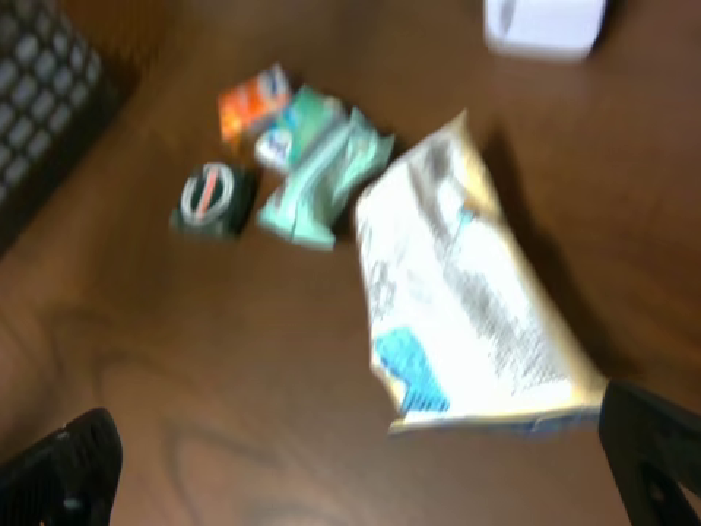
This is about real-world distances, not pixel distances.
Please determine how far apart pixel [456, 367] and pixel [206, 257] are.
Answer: 26.2 cm.
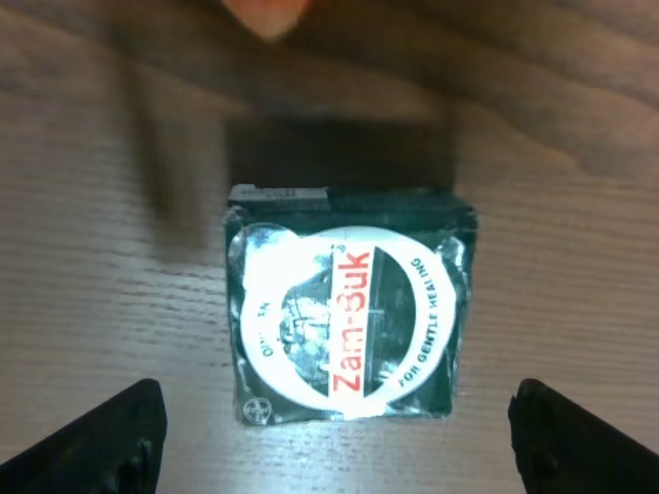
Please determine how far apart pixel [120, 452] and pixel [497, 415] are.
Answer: 13.5 cm.
